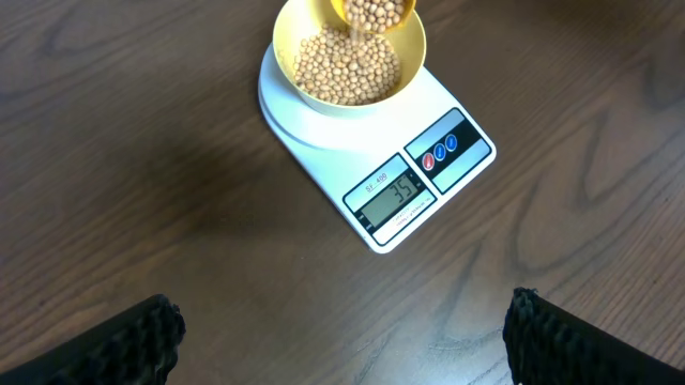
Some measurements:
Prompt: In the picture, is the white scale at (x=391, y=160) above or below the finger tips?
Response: In the picture, the white scale at (x=391, y=160) is above the finger tips.

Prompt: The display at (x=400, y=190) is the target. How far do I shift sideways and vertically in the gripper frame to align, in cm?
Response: The alignment correction needed for the display at (x=400, y=190) in the gripper's frame is 4.9 centimeters to the right and 6.1 centimeters down.

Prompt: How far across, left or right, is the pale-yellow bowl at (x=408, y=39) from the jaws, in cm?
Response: 5.3 centimeters to the right or so.

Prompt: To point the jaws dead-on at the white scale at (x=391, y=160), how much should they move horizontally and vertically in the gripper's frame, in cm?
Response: You'd move 4.1 centimeters to the right and 3.9 centimeters down.

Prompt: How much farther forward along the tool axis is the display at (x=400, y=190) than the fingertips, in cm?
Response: Roughly 20.5 centimeters.

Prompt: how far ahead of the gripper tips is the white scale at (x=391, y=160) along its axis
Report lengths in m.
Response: Looks like 0.220 meters.

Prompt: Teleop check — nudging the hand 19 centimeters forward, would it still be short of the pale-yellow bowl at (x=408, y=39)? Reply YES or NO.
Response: YES

